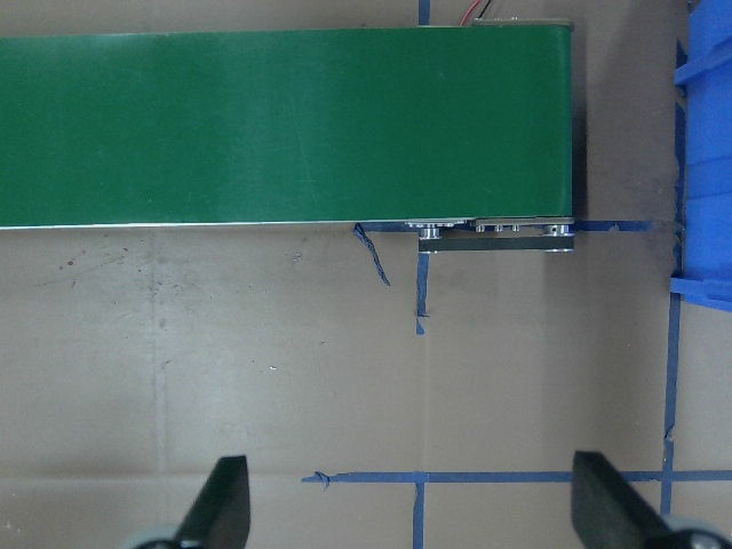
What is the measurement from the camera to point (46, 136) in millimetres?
422

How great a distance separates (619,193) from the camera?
19.39 inches

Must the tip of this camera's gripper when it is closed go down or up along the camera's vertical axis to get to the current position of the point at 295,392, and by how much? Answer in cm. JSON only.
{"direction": "down", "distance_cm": 5.4}

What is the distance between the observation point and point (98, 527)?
0.51 meters

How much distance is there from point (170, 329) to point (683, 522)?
52.5 cm

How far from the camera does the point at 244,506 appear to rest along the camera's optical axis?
0.465 ft

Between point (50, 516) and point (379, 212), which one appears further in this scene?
point (50, 516)

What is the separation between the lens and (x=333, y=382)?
503mm

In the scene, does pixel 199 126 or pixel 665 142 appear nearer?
pixel 199 126

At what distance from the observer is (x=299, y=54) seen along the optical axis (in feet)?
1.37

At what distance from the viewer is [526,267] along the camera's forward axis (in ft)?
1.63

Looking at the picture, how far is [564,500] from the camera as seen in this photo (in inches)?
20.06

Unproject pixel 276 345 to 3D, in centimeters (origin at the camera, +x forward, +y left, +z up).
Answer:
(50.1, 8.7, -6.7)

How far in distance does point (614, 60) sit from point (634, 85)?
0.096 ft

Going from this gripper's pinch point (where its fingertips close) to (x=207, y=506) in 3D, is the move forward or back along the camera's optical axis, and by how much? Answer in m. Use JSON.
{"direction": "back", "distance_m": 0.042}

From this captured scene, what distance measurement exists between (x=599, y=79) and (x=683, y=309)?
228 millimetres

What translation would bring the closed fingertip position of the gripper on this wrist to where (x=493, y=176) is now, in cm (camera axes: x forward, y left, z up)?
(26.2, -8.8, 13.5)

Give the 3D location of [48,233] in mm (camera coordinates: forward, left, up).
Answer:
(495, 298, 38)

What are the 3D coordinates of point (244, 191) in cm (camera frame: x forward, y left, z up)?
(42.3, 9.9, 6.6)

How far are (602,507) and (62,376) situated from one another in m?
0.51

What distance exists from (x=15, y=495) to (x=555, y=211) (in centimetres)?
56.3

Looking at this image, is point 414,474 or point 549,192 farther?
point 414,474

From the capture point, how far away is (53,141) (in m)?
0.42

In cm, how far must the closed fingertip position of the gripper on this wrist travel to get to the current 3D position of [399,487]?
37.9
